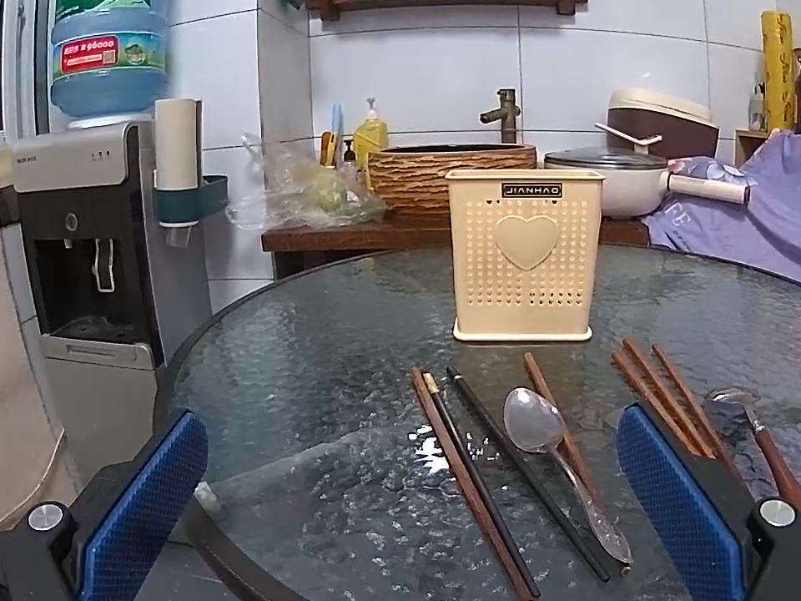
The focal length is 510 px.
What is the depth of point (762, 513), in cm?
6.3
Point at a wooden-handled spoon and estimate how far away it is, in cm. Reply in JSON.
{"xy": [760, 435], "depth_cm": 26.6}
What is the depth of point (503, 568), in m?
0.217
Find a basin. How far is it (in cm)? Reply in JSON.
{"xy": [415, 179], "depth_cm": 103.7}
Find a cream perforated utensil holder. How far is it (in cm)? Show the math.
Pixel: (522, 254)
Edge pixels: (453, 255), (596, 255)
Apparent size = 596 - 453 = 143 px
Real size ~ 13.2 cm
Distance from the camera = focal length * real size / apparent size = 510 * 13.2 / 143 = 47.1 cm
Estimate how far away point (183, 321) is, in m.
1.017
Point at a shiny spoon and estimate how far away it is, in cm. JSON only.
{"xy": [536, 421], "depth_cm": 31.6}
